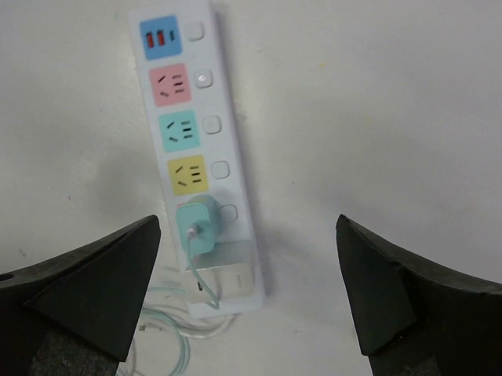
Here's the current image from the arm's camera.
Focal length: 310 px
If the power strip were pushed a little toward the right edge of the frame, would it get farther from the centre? no
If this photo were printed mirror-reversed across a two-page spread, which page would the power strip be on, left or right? right
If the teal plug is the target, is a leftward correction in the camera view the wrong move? no
